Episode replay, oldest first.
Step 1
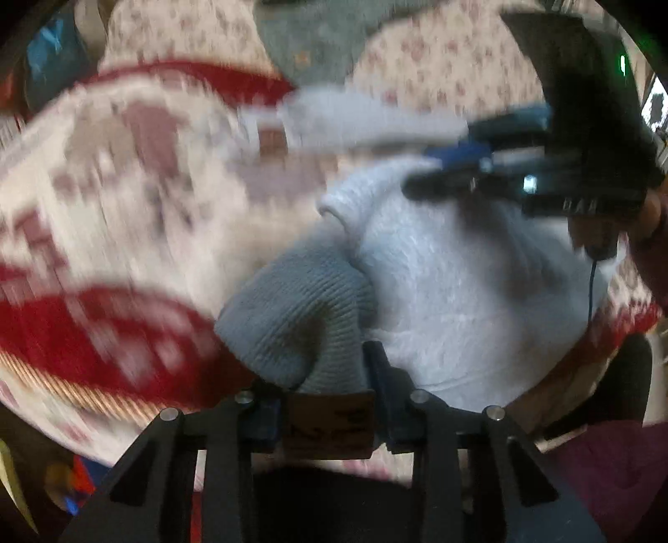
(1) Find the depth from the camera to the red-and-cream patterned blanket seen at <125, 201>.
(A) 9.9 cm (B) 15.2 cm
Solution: B
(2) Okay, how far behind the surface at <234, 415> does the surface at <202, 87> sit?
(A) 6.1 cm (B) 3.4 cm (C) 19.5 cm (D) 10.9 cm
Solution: C
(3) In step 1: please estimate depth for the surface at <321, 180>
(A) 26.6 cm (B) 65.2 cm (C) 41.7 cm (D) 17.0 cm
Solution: A
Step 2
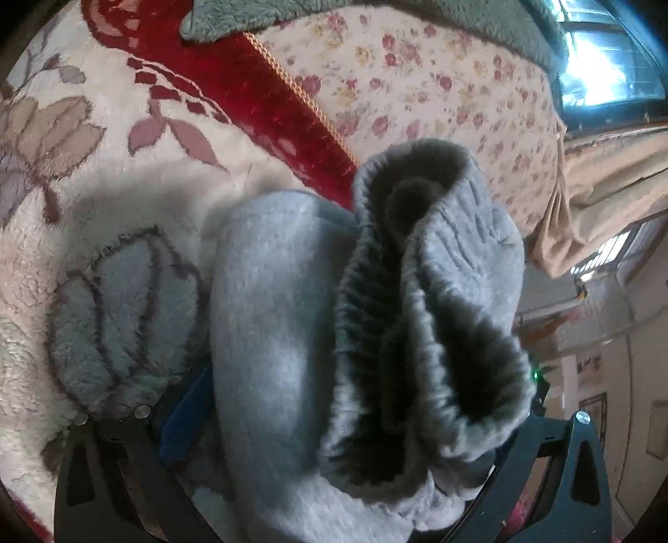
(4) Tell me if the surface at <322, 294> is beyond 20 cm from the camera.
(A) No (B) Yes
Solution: A
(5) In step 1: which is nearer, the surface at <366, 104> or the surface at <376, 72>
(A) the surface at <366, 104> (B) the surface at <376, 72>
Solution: A
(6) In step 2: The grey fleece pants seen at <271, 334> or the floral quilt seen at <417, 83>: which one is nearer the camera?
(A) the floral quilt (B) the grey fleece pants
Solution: B
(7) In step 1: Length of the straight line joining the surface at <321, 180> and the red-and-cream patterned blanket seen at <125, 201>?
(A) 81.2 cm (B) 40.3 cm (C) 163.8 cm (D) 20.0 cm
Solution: D
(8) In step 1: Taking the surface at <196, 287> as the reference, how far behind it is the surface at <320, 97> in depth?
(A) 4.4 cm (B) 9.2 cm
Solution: B
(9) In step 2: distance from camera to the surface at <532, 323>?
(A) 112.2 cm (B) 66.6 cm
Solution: A
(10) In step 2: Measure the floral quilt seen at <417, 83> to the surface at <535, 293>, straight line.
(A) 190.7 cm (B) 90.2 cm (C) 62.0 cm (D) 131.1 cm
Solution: D
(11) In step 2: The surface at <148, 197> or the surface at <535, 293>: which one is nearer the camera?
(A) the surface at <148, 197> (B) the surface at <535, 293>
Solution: A
